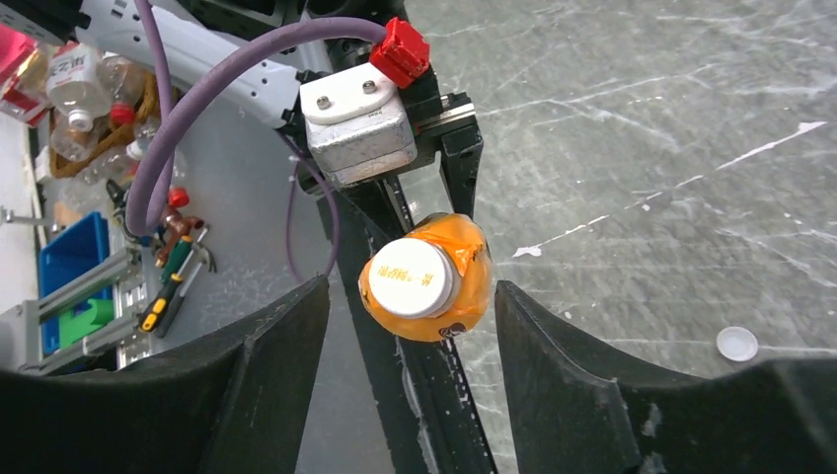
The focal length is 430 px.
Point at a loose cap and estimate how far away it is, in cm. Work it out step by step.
Pixel: (737, 343)
Edges: (729, 359), (744, 328)
Apparent size = √((744 − 729)² + (359 − 328)²) = 34 px
Actual size ≈ 3.2 cm
Distance = focal length × actual size / apparent size = 430 × 3.2 / 34 = 40.5 cm
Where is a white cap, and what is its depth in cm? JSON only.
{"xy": [411, 276], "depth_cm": 16.3}
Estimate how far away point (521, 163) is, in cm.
52.4
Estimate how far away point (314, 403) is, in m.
0.562
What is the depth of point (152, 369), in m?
0.072
